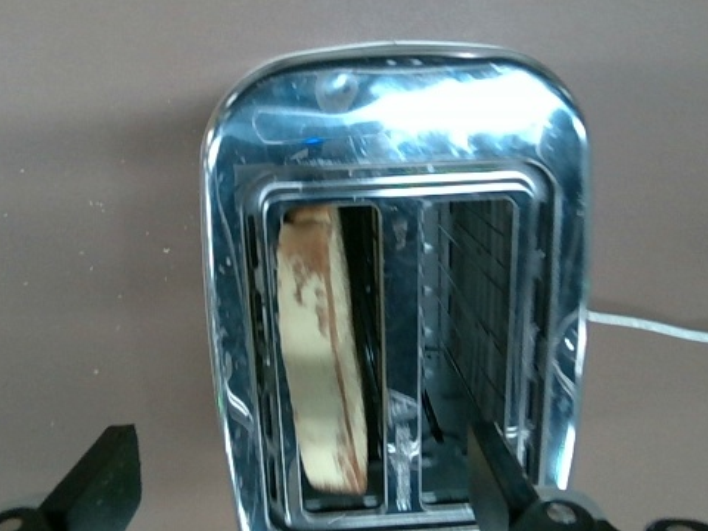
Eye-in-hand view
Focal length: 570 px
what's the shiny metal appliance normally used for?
browning slices of bread

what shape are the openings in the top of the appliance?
long, narrow rectangles

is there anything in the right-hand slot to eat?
no, there's no food in the right-hand slot.

Q: Based on the wrist camera image, which vertical direction must the end effector shift to point directly at the toaster at (545, 241)?
Should be up.

